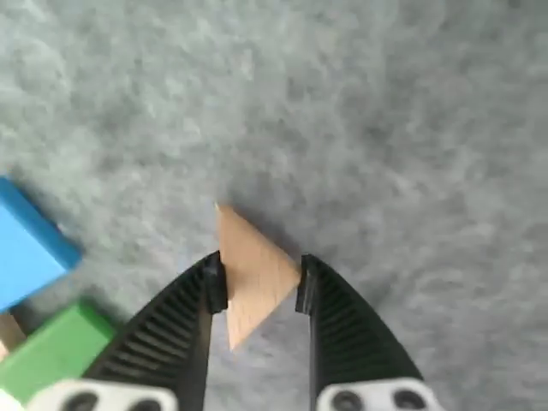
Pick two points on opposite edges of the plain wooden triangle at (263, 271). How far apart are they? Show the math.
Real span ≈ 2.1 cm
Endpoints: (226, 276), (299, 268)
Span in pixels = √((299 − 226)² + (276 − 268)²) = 73 px
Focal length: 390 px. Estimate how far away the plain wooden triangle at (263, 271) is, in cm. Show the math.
Depth = focal length × real span / span in pixels = 390 × 2.1 / 73 = 11.2 cm
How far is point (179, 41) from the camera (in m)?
0.100
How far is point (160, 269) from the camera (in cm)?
12.6
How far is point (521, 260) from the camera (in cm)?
11.8
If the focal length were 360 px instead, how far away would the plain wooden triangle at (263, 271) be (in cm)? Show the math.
Depth = focal length × real span / span in pixels = 360 × 2.1 / 73 = 10.4 cm
